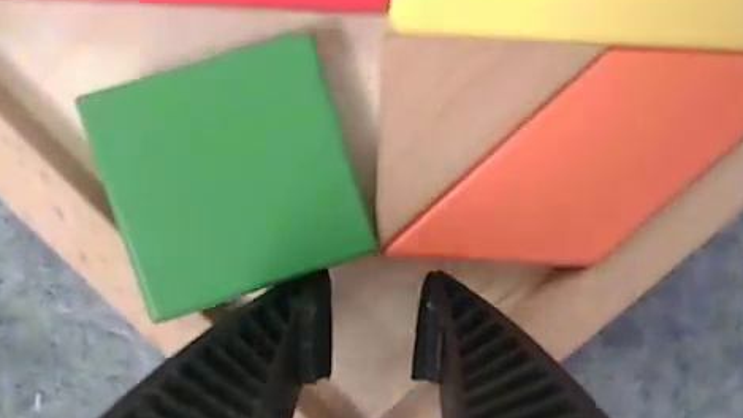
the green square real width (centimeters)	4
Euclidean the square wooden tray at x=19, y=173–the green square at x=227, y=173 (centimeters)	4
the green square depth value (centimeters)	12
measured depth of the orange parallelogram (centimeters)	12
